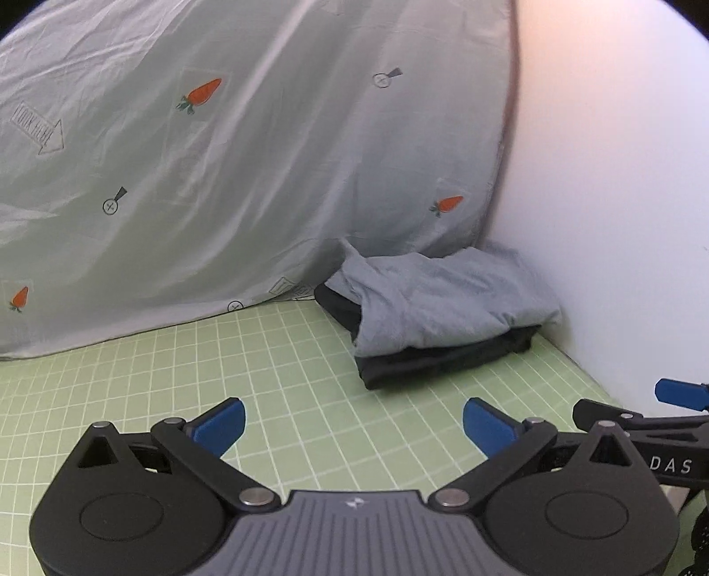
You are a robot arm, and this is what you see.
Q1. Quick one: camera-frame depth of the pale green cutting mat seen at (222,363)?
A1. 42.2 centimeters

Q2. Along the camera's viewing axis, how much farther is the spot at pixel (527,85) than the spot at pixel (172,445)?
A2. 40.3 centimeters

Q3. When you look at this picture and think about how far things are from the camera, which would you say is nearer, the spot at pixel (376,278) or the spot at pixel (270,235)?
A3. the spot at pixel (376,278)

